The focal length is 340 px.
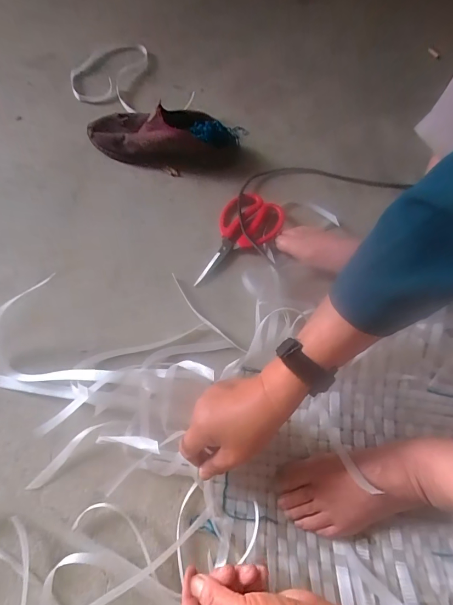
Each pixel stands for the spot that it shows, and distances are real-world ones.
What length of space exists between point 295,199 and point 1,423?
1.755 feet

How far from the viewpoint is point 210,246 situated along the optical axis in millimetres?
524

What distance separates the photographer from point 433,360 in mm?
434

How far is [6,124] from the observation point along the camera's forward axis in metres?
0.60

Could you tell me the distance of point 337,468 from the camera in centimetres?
37.7

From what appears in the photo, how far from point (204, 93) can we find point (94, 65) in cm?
22.2

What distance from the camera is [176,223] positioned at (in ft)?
1.78

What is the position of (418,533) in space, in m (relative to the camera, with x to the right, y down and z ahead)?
(0.218, 0.262, 0.388)

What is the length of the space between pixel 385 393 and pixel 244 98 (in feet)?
1.98

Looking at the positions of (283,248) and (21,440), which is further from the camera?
(283,248)

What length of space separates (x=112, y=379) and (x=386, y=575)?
0.35 m

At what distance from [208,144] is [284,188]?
5.89 inches

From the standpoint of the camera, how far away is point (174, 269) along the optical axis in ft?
1.64

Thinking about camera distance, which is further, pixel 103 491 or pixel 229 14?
pixel 229 14

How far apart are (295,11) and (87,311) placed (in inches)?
39.96

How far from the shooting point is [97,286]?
474 millimetres

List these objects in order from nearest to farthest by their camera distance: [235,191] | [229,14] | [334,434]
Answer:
[334,434] < [235,191] < [229,14]

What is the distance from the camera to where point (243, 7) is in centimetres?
77.0

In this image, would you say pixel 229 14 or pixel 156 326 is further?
pixel 229 14

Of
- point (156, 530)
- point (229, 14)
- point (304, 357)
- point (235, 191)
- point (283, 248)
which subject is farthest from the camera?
point (229, 14)

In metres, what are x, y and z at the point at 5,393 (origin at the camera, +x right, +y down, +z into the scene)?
(-0.259, 0.107, 0.394)

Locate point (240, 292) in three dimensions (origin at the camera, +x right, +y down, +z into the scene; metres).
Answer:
(0.020, -0.014, 0.490)

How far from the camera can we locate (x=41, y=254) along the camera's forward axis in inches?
19.29
